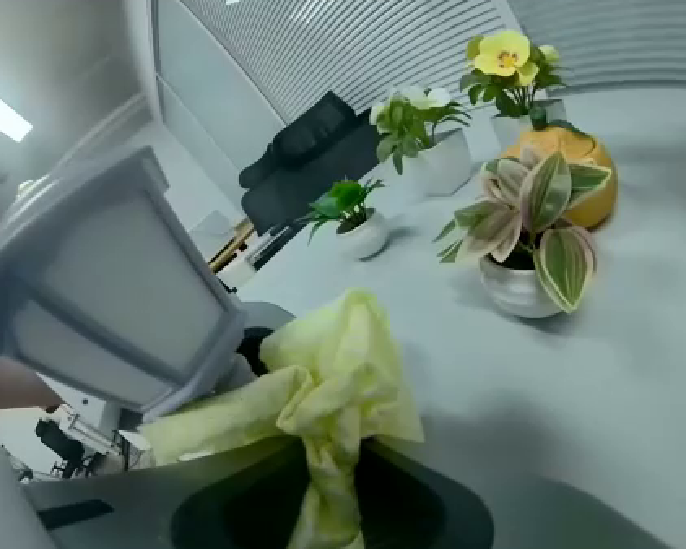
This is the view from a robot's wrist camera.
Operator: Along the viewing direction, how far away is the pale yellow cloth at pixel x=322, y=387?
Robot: It's 88 mm away.
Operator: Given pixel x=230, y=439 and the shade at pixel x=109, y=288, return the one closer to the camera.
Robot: the shade at pixel x=109, y=288
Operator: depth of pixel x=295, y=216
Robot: Estimated at 1019 mm.
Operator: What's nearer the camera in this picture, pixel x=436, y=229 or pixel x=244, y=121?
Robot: Pixel x=436, y=229 is nearer the lens.
